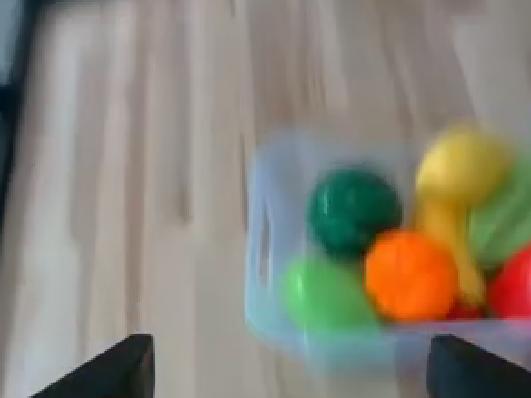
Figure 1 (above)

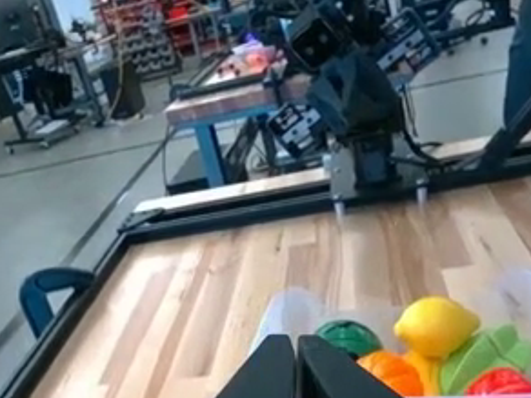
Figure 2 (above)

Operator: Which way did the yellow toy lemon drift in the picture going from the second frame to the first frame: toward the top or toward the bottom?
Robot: toward the top
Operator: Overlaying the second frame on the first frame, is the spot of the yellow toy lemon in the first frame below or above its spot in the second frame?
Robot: above
